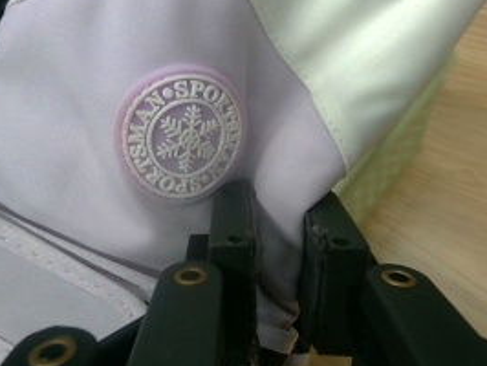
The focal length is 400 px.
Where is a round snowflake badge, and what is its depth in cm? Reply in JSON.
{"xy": [183, 134], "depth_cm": 9.0}
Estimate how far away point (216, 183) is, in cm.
9.7
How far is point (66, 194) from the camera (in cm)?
9.5
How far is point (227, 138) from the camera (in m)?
0.093
